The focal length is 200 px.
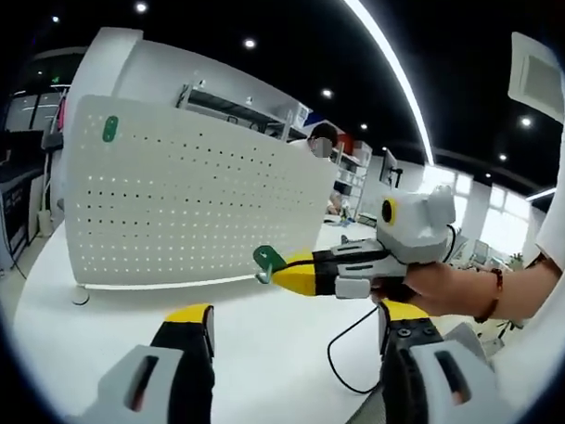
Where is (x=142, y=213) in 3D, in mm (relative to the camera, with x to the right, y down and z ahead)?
(-264, 3, 300)

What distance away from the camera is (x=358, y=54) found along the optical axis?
6.315ft

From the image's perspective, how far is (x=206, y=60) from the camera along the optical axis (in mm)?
2085

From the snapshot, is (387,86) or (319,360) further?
(387,86)

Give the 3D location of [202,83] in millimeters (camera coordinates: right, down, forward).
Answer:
(-929, -1464, 1747)

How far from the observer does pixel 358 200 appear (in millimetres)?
4844

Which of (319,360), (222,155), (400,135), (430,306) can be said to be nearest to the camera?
(430,306)

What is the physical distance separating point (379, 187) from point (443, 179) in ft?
6.957

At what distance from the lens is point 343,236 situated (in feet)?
3.200

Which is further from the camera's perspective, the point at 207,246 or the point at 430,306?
the point at 207,246

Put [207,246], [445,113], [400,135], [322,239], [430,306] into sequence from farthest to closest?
[400,135] > [445,113] > [322,239] > [207,246] > [430,306]

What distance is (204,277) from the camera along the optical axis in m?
0.429

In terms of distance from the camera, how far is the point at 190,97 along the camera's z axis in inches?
77.72

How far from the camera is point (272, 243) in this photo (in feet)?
1.779

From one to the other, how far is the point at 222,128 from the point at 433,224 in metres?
0.381

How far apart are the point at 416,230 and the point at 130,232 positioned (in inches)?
17.13

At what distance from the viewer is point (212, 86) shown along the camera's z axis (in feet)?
7.646

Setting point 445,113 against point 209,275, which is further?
point 445,113

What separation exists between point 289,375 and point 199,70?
10.469 ft

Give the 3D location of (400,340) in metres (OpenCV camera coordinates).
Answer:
(0.051, 0.056, 0.060)

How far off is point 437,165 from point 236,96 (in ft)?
18.525

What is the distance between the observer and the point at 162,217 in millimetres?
330

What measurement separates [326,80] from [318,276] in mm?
3713
